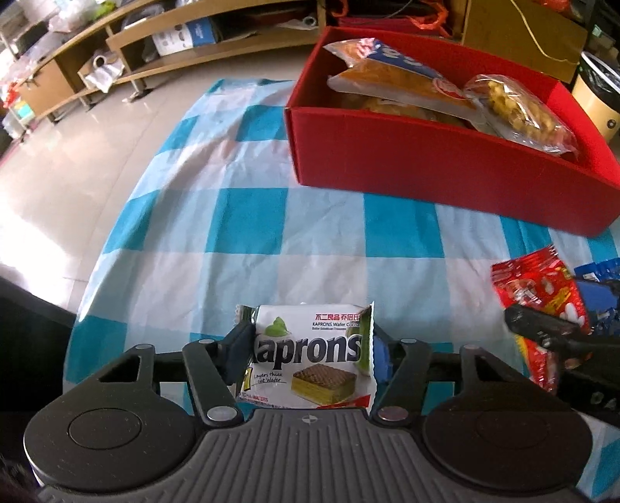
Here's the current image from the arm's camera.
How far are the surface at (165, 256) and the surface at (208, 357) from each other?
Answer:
134 mm.
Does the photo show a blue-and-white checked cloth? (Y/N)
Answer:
Y.
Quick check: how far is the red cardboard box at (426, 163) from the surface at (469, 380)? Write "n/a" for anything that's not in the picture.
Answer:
140 mm.
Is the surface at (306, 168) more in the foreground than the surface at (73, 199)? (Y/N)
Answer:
Y.
